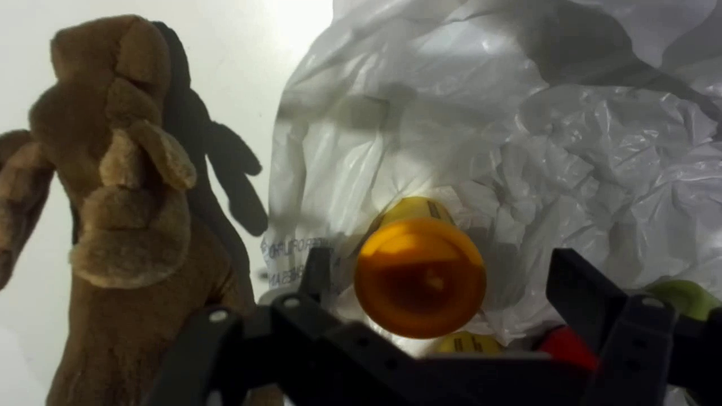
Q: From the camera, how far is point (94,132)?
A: Looks like 0.155 meters.
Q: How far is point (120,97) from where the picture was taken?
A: It's roughly 0.160 meters from the lens.
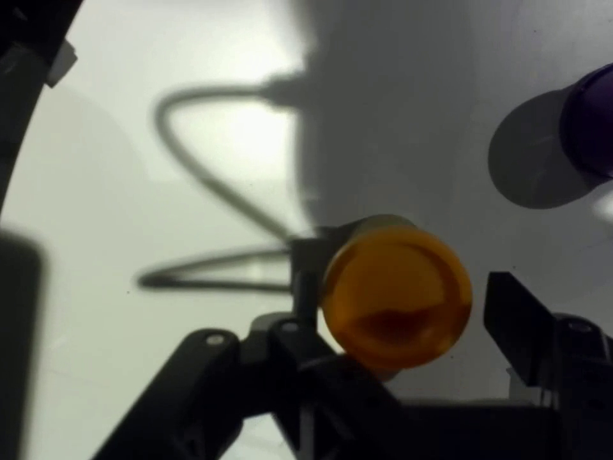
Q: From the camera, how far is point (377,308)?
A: Looks like 0.159 meters.
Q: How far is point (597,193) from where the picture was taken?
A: It's roughly 0.195 meters from the lens.
